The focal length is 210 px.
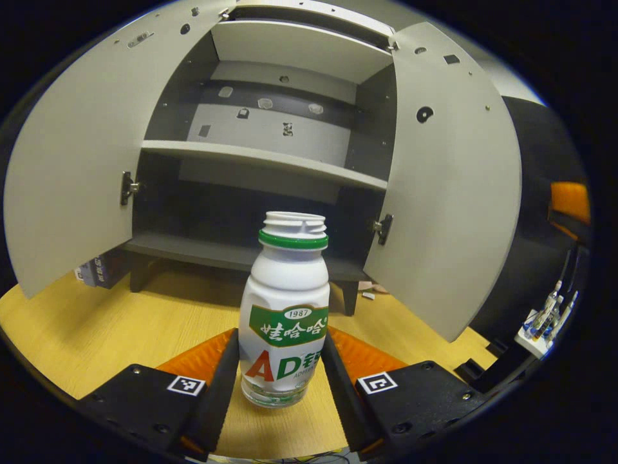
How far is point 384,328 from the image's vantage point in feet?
1.342

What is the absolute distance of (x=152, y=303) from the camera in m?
0.286

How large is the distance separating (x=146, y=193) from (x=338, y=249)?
0.468 meters

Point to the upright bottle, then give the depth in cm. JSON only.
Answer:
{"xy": [285, 316], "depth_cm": 9.3}

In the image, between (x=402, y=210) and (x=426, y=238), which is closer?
(x=426, y=238)

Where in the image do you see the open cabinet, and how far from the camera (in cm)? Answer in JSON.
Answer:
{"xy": [262, 161], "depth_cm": 32.6}

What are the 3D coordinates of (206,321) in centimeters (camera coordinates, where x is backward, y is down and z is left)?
(-30.3, 18.3, 17.7)

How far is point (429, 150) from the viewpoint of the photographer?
0.889 ft

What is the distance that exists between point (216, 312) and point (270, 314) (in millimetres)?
313

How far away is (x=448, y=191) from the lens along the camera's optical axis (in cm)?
23.9

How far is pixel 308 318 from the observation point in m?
0.098

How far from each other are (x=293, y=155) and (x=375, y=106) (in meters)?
0.297

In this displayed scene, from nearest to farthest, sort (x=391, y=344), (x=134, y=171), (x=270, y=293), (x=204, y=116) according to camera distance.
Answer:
(x=270, y=293), (x=134, y=171), (x=391, y=344), (x=204, y=116)

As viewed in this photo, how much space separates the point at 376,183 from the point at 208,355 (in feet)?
1.233

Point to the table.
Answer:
(82, 322)

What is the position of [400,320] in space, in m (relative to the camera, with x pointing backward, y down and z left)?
(-0.450, 0.253, -0.245)

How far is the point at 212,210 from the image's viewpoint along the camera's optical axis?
522mm

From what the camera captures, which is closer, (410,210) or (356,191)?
(410,210)

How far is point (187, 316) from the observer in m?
0.295

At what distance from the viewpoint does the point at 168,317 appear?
0.273 metres
